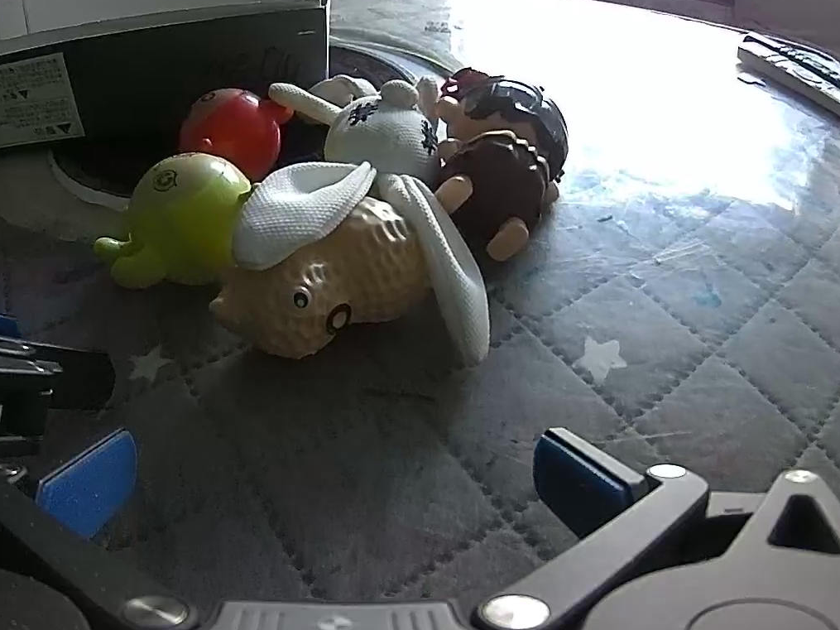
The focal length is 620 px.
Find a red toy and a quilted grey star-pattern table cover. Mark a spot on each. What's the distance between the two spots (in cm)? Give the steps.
Red toy: at (231, 122), depth ≈ 26.3 cm
Quilted grey star-pattern table cover: at (746, 290), depth ≈ 22.1 cm
Offset across the image ≈ 23.4 cm
Depth offset = 26.3 - 22.1 = 4.2 cm
Distance = √(offset across the image² + depth offset²) = √(23.4² + 4.2²) = 23.8 cm
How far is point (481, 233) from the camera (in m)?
0.228
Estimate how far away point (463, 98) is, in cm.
25.6
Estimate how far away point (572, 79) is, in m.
0.392
